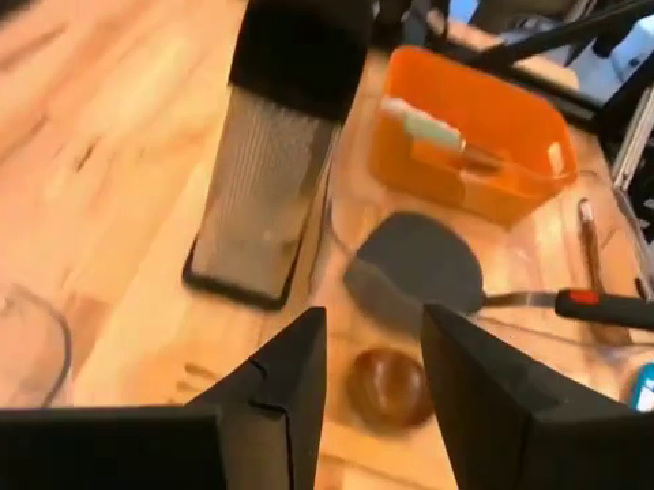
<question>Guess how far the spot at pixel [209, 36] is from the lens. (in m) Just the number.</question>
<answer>0.511</answer>
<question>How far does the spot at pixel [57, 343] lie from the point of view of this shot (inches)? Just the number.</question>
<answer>10.8</answer>
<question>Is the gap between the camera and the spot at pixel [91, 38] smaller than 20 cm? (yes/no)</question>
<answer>no</answer>
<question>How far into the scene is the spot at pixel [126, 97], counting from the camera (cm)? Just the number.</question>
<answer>41.6</answer>
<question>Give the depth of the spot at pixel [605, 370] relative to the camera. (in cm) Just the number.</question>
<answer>39.0</answer>
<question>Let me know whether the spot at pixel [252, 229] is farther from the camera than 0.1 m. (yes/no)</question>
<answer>yes</answer>
